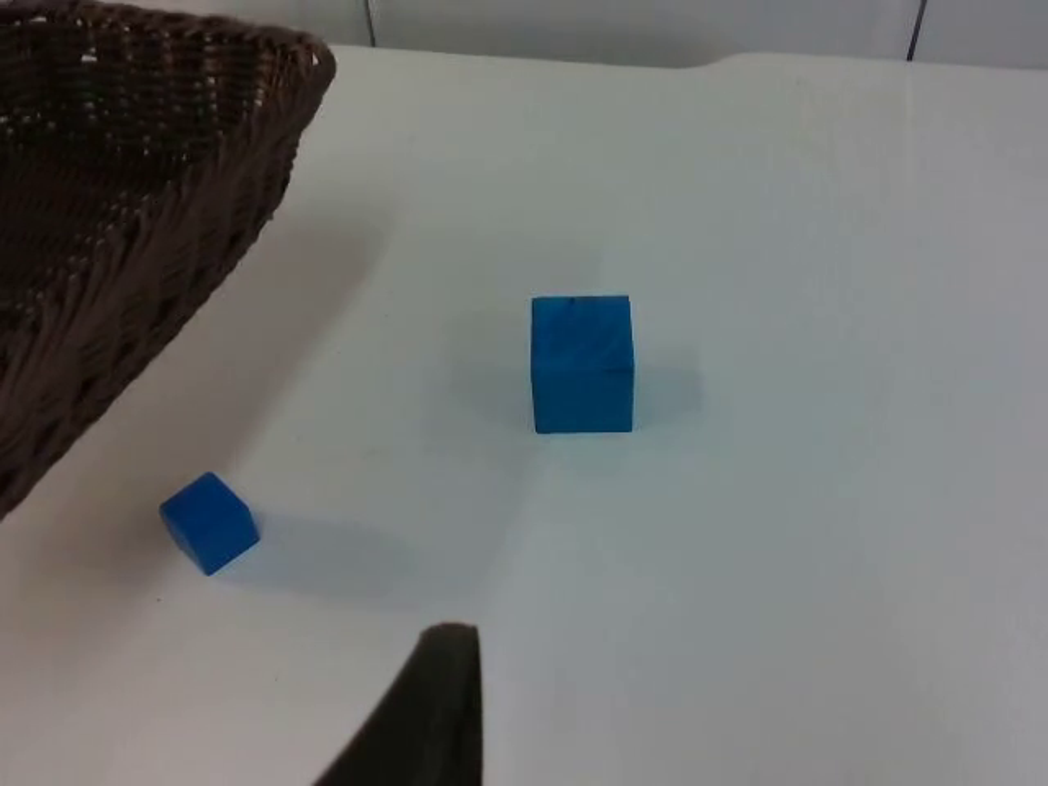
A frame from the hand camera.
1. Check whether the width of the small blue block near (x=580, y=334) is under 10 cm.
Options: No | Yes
Yes
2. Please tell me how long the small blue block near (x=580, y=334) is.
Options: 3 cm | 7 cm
7 cm
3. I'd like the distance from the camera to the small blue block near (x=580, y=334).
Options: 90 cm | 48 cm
48 cm
